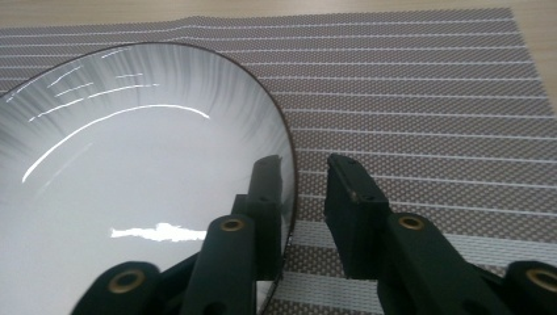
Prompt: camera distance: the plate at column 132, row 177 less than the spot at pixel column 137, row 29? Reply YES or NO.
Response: YES

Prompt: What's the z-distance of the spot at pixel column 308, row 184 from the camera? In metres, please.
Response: 0.142 m

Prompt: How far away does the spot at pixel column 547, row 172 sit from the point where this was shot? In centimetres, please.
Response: 12.8 cm

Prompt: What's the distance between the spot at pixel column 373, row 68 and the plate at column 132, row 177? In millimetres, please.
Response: 154 mm

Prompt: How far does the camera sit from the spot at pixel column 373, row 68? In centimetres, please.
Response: 17.4 cm

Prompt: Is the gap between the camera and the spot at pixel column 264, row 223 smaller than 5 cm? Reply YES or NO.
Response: NO

